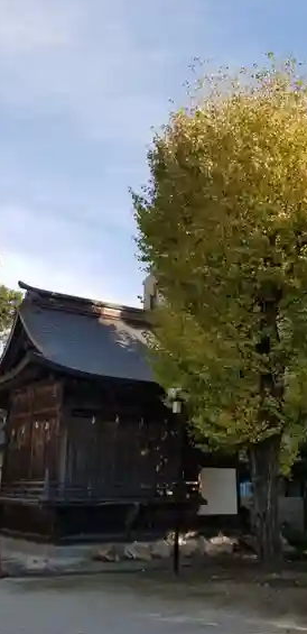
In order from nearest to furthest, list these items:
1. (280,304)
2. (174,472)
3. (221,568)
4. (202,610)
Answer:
(202,610) → (280,304) → (221,568) → (174,472)

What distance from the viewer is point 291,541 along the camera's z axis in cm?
2016

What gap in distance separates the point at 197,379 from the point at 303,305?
2.61 m

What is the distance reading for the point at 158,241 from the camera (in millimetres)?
14504

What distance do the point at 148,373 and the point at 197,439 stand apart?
97.8 inches

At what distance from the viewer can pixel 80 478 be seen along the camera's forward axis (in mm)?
17377

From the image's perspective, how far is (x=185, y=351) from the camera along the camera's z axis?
13437 mm

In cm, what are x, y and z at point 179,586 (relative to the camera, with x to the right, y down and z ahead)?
(50, 512, 1282)

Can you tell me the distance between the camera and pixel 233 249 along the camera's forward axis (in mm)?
12795

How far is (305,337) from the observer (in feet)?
41.8

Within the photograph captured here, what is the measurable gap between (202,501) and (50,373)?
5651mm

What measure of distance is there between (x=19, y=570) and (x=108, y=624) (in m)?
6.62

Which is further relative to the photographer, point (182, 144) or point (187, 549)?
point (187, 549)

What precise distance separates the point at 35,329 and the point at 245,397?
313 inches

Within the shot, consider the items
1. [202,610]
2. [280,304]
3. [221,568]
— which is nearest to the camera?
[202,610]

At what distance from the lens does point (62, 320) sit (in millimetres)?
20355

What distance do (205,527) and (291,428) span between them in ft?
23.3

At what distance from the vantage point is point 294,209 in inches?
501

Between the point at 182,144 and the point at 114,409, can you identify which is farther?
the point at 114,409

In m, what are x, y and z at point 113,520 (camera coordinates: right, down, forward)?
(-1.07, 5.46, 18.14)

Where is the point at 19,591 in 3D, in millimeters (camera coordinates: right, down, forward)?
(-2440, 5001, 12273)

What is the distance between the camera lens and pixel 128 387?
58.0ft
